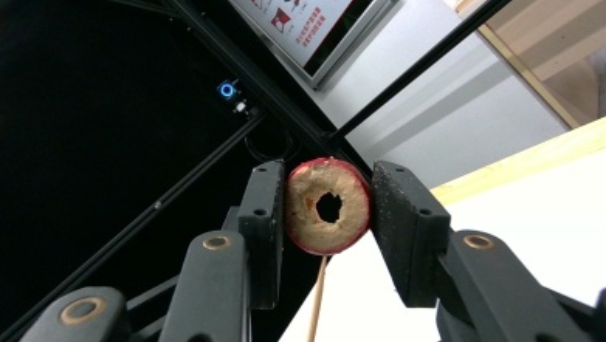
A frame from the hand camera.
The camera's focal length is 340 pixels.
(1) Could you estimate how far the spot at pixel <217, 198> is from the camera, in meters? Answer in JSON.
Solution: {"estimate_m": 1.42}
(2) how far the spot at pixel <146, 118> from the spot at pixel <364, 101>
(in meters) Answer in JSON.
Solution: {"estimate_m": 0.99}
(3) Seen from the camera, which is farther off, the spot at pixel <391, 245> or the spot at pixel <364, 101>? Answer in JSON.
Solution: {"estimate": "spot at pixel <364, 101>"}
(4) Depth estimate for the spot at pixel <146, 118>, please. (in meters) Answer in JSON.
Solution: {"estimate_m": 1.37}
